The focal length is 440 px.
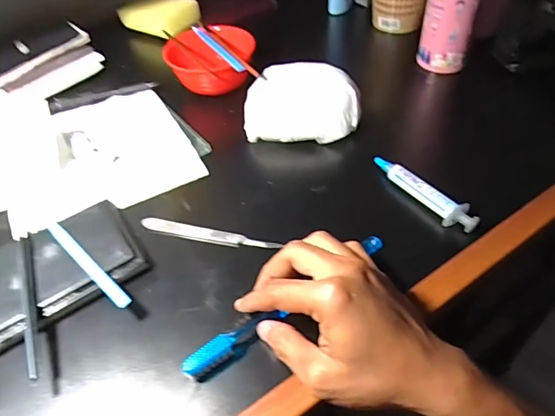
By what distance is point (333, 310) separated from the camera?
0.27 metres

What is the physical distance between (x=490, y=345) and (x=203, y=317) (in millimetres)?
443

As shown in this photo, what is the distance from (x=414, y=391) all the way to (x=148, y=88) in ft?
1.52

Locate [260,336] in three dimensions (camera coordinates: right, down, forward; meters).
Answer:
(-0.013, 0.096, 0.323)

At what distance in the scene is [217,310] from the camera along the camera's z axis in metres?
0.35

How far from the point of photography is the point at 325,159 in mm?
480

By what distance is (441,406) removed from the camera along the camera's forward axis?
0.26 meters

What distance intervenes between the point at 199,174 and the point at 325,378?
0.26 metres

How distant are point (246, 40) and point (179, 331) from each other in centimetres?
36.5

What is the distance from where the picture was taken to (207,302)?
35.5 centimetres

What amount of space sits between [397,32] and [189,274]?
46.7cm

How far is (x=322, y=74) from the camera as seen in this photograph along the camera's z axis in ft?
1.60

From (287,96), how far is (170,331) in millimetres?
278

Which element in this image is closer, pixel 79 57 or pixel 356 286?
pixel 356 286

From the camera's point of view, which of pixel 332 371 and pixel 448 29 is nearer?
pixel 332 371

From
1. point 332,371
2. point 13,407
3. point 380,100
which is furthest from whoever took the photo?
point 380,100

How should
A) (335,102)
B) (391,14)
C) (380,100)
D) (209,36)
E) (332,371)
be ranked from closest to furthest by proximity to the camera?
(332,371) → (335,102) → (209,36) → (391,14) → (380,100)

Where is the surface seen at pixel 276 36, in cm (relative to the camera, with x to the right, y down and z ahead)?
(-0.2, -29.9, 75.7)

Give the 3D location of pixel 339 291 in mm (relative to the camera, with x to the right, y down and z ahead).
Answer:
(38, 52, 271)

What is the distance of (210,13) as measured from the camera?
776 mm

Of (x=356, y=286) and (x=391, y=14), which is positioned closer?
(x=356, y=286)

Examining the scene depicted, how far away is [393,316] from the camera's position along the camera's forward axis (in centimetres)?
27.5

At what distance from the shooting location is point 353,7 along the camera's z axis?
699mm
